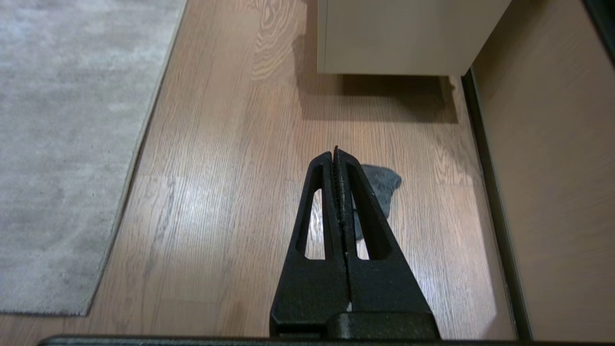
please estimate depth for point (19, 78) Approx. 936mm.
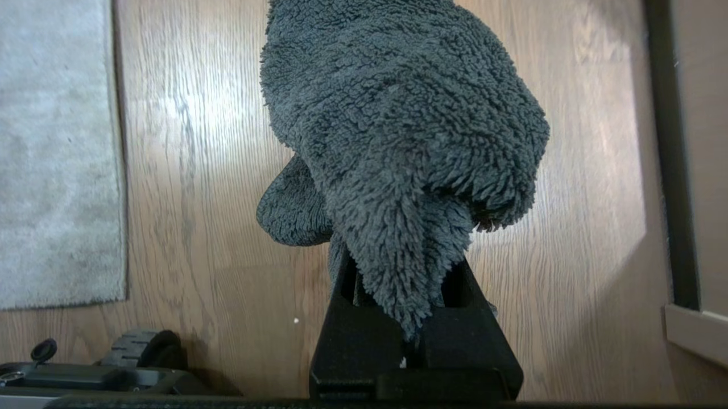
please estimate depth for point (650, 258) Approx. 618mm.
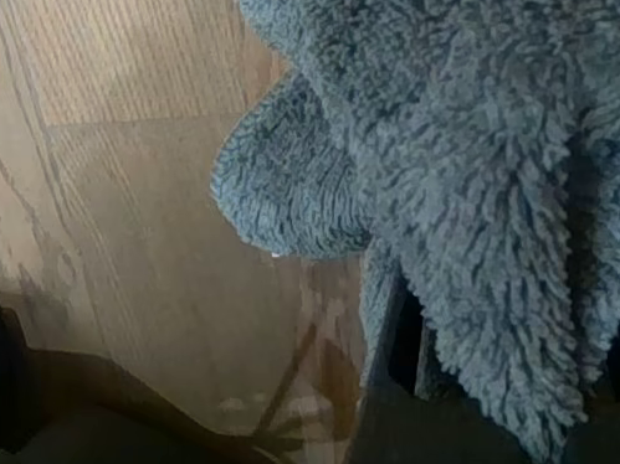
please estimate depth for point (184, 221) Approx. 532mm.
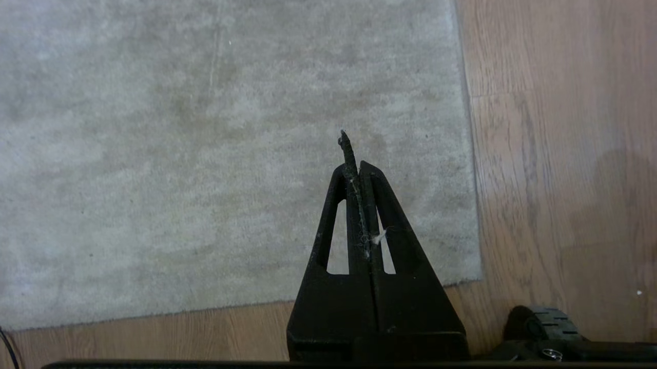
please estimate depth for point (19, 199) Approx. 638mm.
